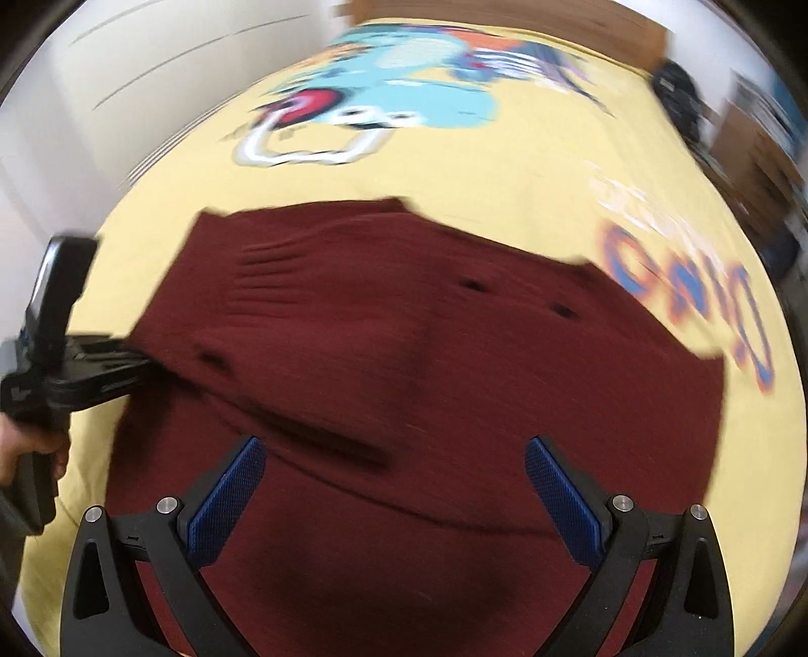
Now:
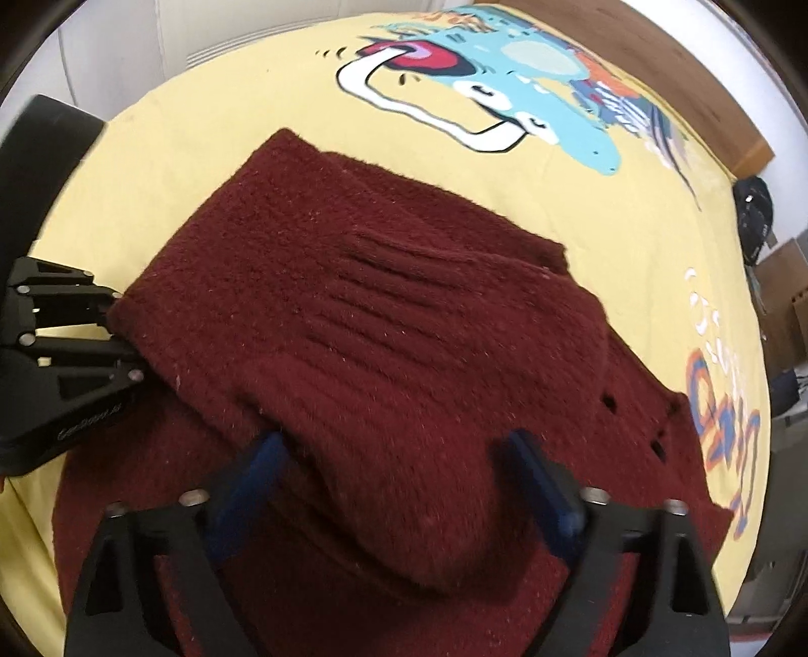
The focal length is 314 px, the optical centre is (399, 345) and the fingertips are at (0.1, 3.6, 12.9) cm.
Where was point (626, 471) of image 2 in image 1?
[514, 333]
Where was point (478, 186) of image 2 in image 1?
[345, 188]
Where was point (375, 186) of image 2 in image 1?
[262, 220]
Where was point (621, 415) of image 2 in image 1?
[495, 292]
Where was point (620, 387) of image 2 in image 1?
[487, 272]
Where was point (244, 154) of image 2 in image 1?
[183, 235]
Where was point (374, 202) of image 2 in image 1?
[259, 229]
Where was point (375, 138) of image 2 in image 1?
[265, 189]
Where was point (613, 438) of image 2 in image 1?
[484, 309]
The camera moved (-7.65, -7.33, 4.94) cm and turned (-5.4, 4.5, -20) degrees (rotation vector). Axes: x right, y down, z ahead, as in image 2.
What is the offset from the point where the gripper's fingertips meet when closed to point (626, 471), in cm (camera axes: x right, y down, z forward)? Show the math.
In image 1: (514, 333)
Lens distortion: too large to triangulate
Depth by eye ≈ 14.3 cm
Right of the camera ≈ 13.9 cm
Down from the camera ≈ 7.7 cm
Offset = (right, down, depth) − fingertips = (13.9, 7.7, 14.3) − (0.1, 3.6, 12.9) = (13.8, 4.1, 1.4) cm
Would the fingertips close on that exact spot? no
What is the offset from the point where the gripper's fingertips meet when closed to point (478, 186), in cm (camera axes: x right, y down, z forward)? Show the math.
In image 1: (345, 188)
Lens distortion: too large to triangulate
Depth by eye ≈ 21.8 cm
Right of the camera ≈ 6.2 cm
Down from the camera ≈ -12.6 cm
Offset = (right, down, depth) − fingertips = (6.2, -12.6, 21.8) − (0.1, 3.6, 12.9) = (6.1, -16.2, 8.9) cm
Would the fingertips close on that exact spot? no
